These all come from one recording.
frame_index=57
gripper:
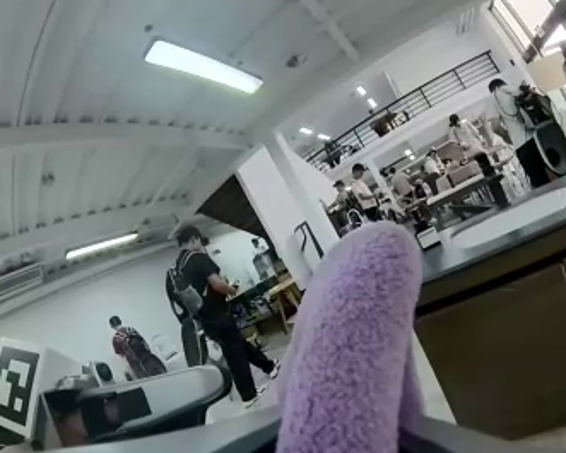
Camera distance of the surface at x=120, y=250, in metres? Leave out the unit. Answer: 4.86
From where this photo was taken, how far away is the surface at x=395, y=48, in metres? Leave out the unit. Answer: 2.82
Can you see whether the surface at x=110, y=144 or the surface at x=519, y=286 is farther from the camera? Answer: surface at x=110, y=144
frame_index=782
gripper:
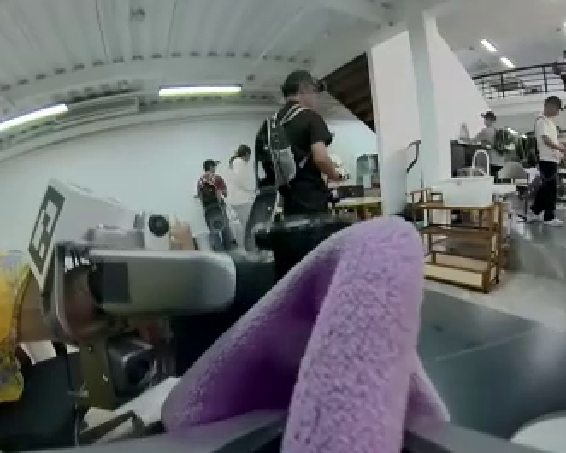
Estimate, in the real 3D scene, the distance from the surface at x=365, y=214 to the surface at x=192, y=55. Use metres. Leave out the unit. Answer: 3.17
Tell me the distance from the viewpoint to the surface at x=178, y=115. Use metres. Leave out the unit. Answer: 4.68
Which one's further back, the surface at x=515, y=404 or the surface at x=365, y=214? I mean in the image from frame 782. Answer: surface at x=365, y=214
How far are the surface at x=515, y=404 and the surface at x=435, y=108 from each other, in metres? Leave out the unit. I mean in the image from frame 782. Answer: 2.80
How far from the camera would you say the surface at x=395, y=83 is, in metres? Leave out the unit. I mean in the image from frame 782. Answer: 3.17
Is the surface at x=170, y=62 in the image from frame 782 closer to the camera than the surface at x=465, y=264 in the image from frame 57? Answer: No
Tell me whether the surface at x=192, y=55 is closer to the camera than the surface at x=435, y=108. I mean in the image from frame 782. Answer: No
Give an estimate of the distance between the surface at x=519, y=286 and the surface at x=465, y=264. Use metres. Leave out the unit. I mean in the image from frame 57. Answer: 0.14
